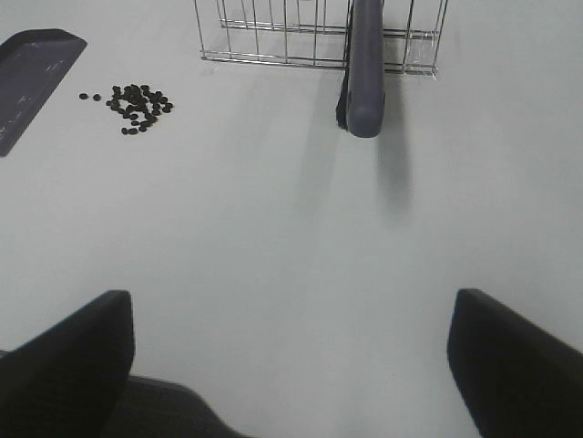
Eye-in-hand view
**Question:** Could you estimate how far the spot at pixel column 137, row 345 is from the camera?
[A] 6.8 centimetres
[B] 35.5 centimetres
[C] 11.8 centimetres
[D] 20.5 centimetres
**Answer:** [B] 35.5 centimetres

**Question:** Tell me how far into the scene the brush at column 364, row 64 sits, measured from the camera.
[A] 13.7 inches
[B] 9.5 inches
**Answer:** [A] 13.7 inches

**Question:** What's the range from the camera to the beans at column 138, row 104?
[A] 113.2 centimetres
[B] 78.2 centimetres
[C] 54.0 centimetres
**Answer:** [C] 54.0 centimetres

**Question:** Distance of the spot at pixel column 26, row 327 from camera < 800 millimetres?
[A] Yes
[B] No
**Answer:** [A] Yes

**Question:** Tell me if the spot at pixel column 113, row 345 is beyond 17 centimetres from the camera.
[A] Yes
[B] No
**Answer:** [B] No

